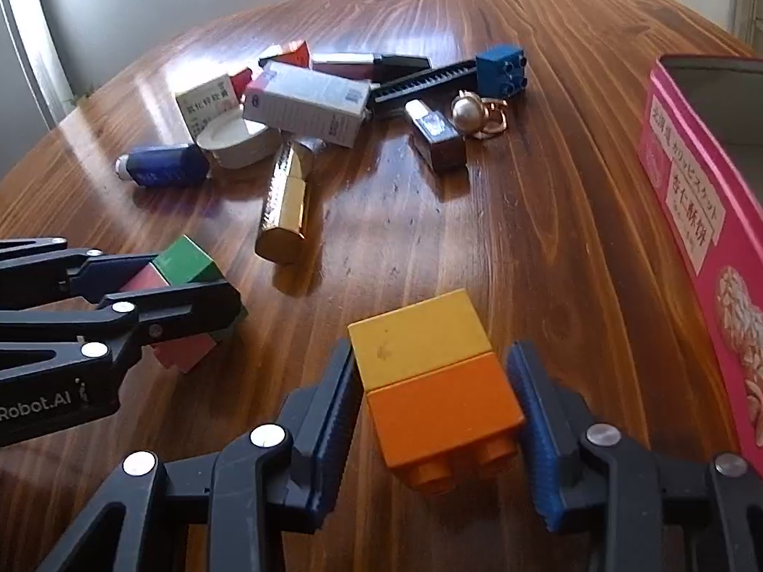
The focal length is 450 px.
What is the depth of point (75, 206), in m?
0.288
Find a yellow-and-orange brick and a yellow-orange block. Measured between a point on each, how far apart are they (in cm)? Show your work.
Yellow-and-orange brick: pixel (443, 408), depth ≈ 9.2 cm
Yellow-orange block: pixel (424, 336), depth ≈ 10.5 cm
Offset across the image ≈ 1.4 cm
Depth offset = 10.5 − 9.2 = 1.3 cm
Distance = √(offset across the image² + depth offset²) = √(1.4² + 1.3²) = 1.9 cm
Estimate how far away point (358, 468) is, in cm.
12.8
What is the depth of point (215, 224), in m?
0.235
